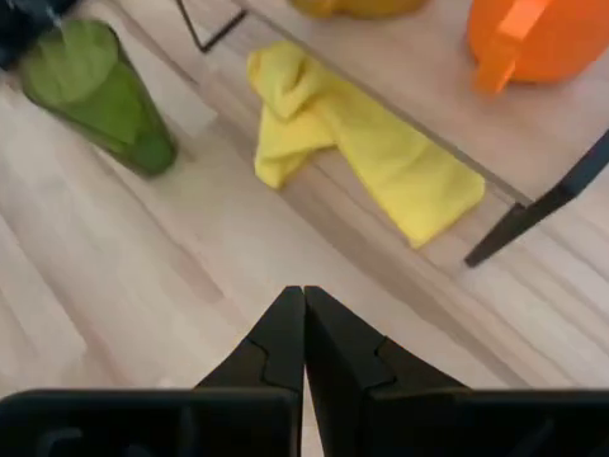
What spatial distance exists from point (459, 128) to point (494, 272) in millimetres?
172

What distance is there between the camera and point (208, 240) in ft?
1.398

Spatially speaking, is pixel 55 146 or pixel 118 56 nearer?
pixel 118 56

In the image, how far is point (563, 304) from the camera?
38.1 cm

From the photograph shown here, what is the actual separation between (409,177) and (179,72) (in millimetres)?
309

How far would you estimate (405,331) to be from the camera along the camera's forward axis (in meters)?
0.381

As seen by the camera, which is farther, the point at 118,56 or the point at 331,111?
the point at 331,111

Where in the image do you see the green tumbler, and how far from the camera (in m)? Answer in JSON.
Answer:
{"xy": [100, 94], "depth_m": 0.320}

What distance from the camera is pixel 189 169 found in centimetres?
45.7

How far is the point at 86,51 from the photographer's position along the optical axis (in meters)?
0.341

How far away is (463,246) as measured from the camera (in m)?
0.403

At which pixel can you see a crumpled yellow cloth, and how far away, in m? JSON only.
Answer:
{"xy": [354, 132], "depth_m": 0.440}

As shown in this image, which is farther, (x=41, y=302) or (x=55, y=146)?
(x=55, y=146)

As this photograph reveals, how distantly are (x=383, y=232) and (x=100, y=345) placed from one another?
30.6cm

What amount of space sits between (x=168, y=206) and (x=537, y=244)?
0.371 metres

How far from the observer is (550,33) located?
230mm

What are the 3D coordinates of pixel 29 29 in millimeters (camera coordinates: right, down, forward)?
(-381, -276, 537)

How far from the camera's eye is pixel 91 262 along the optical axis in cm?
43.0

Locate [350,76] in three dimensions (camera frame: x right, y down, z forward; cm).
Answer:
(3.3, -11.0, 30.3)

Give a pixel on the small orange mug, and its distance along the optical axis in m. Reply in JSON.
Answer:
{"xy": [544, 39], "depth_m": 0.233}
